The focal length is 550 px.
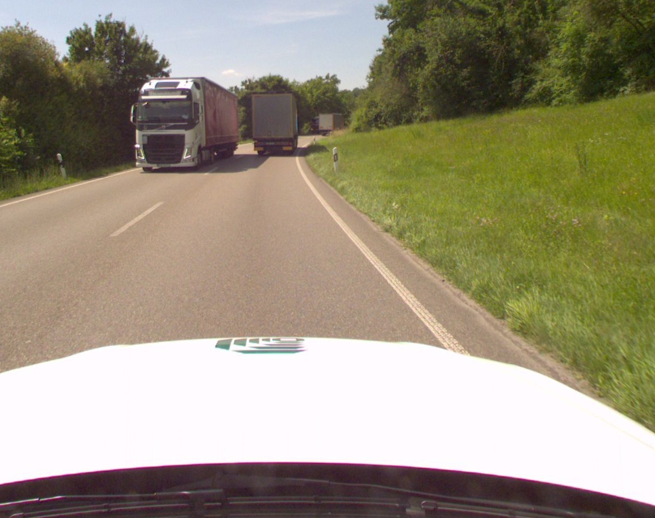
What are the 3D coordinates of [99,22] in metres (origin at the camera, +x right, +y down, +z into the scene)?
(-13.87, -13.86, 29.69)

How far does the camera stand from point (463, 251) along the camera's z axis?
6.25 metres

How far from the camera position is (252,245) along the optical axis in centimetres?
757

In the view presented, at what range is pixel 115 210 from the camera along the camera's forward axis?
423 inches

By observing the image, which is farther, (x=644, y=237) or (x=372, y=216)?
(x=372, y=216)

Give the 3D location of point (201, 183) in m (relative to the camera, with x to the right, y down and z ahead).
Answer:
(-3.93, -2.26, 16.50)

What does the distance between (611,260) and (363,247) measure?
2837 millimetres

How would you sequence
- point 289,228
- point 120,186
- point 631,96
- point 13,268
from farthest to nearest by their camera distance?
point 631,96 > point 120,186 > point 289,228 > point 13,268

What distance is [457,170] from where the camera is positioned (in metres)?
14.5

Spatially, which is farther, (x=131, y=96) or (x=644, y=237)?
(x=131, y=96)

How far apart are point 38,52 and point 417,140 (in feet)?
58.8

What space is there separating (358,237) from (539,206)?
3.10 m

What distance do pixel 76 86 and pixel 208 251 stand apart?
20699 mm

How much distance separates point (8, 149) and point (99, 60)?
12.2 metres

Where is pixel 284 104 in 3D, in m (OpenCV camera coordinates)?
(-2.64, -9.08, 31.82)

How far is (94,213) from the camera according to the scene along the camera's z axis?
1030 cm

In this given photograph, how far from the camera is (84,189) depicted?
14.8 m

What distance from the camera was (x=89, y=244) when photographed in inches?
297

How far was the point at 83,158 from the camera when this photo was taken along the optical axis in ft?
74.1

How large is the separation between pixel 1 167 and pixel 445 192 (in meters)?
13.8

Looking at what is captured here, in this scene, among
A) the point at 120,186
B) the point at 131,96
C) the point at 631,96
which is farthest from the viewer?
the point at 131,96

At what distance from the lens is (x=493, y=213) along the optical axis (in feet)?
30.7

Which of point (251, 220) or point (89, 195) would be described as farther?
point (89, 195)
